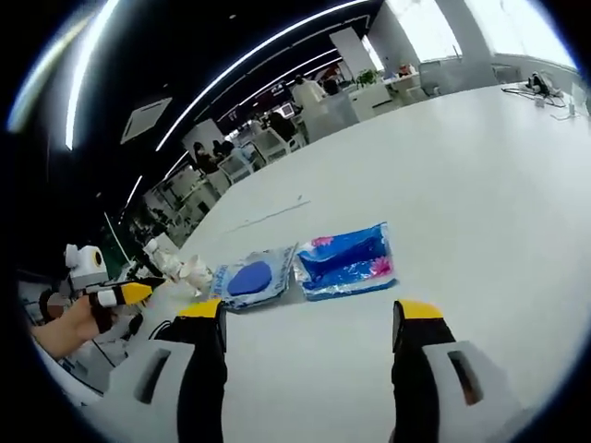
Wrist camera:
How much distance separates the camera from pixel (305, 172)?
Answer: About 66.8 centimeters
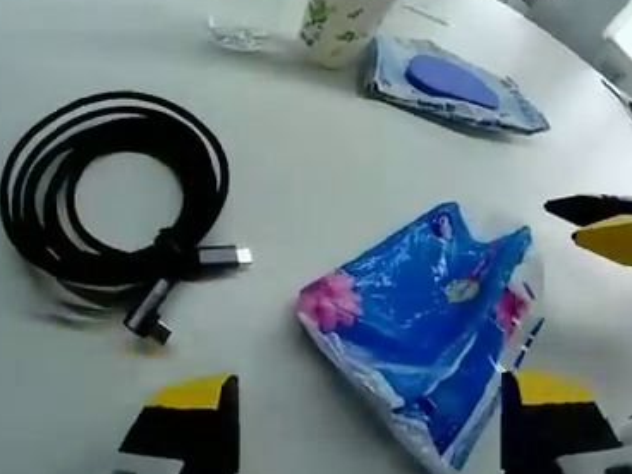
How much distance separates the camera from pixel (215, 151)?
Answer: About 17.4 centimeters
